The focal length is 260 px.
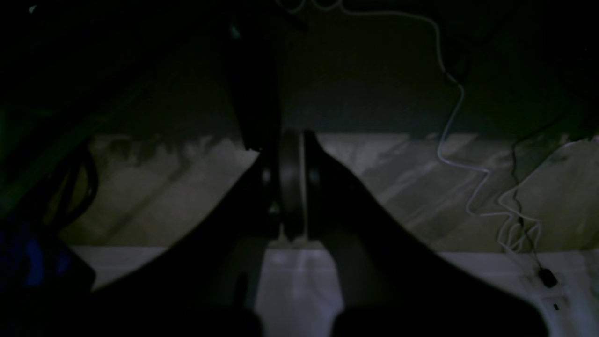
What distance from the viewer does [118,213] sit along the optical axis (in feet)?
3.357

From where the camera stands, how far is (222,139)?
811 mm

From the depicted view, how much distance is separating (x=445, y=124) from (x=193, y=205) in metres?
0.918

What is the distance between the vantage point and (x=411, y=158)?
81.5 cm

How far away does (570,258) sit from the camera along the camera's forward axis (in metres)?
1.154

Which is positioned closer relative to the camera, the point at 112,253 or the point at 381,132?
the point at 381,132

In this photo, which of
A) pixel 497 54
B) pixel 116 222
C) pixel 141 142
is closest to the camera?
pixel 497 54

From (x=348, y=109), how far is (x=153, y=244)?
1038 mm

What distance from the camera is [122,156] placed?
85.4 cm

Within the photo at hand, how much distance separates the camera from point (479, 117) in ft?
2.403

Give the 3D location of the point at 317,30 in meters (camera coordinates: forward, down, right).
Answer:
(0.596, -0.322, 0.041)

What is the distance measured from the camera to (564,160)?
0.836m

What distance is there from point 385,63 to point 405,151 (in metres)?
0.287

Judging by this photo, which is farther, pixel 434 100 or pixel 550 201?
pixel 550 201

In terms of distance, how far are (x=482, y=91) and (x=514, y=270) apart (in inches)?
36.04

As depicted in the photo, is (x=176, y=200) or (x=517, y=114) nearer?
(x=517, y=114)

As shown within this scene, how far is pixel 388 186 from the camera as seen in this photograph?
0.882 m

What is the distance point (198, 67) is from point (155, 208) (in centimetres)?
61.4

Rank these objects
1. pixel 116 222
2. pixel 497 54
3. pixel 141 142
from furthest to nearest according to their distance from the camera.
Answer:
pixel 116 222 > pixel 141 142 > pixel 497 54

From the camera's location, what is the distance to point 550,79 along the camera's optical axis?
0.665 meters

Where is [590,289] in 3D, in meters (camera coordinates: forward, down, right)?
(1.105, 0.537, 1.285)

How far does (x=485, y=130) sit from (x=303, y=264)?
78.4 cm

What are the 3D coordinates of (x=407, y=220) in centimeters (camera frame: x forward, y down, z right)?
(99.7, 20.1, 41.6)
